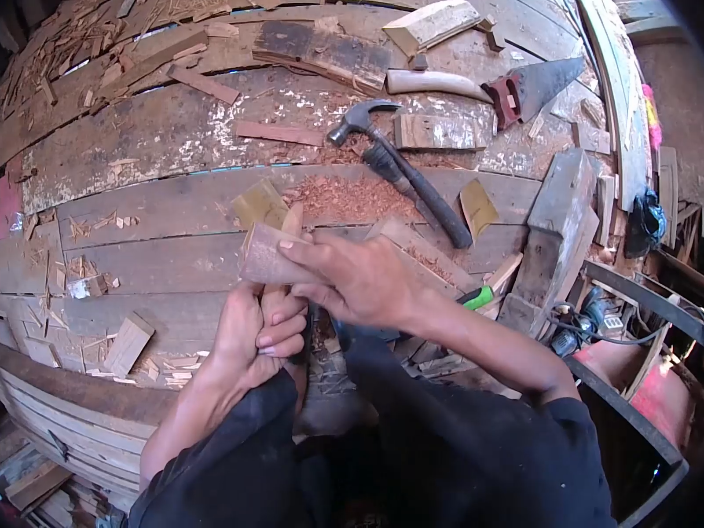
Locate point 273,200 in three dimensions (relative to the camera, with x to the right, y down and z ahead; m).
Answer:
(-0.125, -0.101, 0.410)

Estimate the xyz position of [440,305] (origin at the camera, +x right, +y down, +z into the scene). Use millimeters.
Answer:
(99, 46, 288)

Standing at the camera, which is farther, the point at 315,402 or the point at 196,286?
the point at 315,402

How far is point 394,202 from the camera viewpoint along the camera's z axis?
455mm

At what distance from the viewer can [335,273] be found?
231mm

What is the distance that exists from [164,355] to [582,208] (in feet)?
3.216

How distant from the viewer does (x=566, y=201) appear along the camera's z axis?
422 millimetres

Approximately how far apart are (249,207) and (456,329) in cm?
35.4

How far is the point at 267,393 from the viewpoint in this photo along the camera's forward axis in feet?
0.864

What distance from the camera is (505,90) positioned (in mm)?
389

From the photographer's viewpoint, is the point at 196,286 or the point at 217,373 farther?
the point at 196,286

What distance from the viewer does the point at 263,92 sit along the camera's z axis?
360 mm

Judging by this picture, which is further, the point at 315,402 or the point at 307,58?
the point at 315,402

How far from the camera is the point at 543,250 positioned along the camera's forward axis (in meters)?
0.469

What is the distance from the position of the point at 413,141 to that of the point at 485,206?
0.207m

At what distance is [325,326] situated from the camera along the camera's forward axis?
50.8 cm

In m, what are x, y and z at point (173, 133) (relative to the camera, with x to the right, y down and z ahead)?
(-0.302, -0.224, 0.349)

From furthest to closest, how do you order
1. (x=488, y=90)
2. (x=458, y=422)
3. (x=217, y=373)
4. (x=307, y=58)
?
(x=488, y=90) > (x=307, y=58) > (x=217, y=373) > (x=458, y=422)

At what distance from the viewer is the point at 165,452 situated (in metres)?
0.205

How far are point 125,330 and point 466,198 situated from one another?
723 millimetres

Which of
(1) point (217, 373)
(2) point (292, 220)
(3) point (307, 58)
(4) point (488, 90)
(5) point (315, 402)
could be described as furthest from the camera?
(5) point (315, 402)

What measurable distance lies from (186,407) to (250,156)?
37.3cm

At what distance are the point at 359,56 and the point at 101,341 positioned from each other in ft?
2.618
